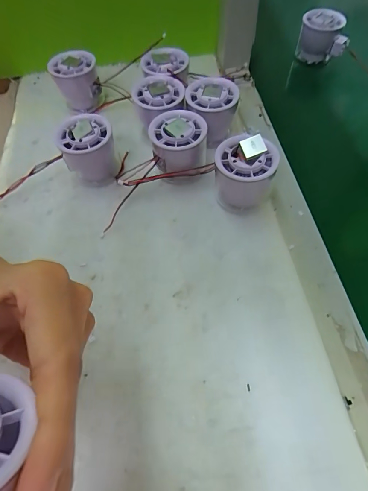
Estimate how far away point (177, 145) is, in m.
0.314
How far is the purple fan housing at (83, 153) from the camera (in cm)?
34.2
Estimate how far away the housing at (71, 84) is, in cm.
41.1
